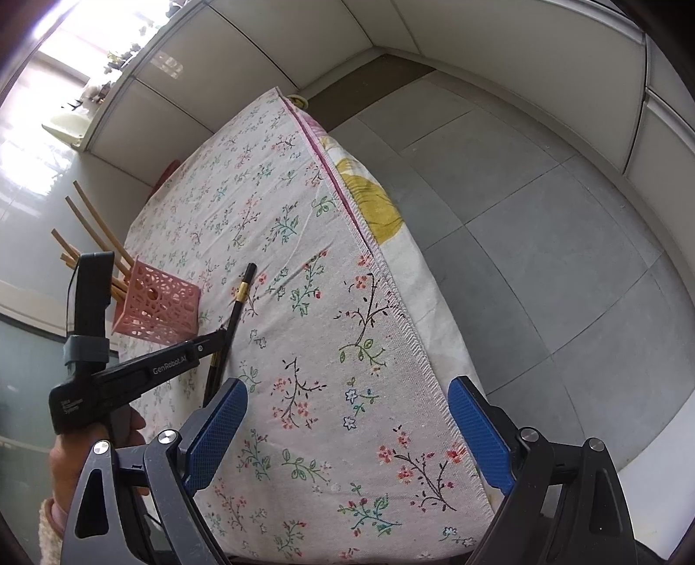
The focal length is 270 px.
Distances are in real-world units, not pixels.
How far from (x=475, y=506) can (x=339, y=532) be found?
0.095m

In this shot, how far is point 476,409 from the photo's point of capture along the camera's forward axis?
0.259ft

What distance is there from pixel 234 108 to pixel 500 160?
1.013 m

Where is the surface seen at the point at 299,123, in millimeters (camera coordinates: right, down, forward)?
(-67, -225, 328)

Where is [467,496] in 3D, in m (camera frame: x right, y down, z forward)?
(0.064, 0.111, 0.097)

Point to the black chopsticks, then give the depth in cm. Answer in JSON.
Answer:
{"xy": [236, 311], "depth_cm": 24.3}

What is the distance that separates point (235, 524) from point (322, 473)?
0.140 m

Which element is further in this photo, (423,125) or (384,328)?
(423,125)

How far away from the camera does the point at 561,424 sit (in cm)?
28.3

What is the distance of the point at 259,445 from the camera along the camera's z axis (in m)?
0.181

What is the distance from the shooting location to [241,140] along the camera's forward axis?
1.353 feet

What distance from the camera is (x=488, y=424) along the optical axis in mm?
70

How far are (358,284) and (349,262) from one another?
0.065 ft

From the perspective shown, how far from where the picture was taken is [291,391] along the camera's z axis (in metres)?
0.183

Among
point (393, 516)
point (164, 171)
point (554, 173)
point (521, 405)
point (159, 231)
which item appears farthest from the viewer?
point (164, 171)

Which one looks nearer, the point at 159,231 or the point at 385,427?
the point at 385,427

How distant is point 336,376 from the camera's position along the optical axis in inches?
6.63

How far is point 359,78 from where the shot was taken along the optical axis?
89.3 cm

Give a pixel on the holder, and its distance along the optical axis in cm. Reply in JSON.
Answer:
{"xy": [157, 307], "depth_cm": 24.3}
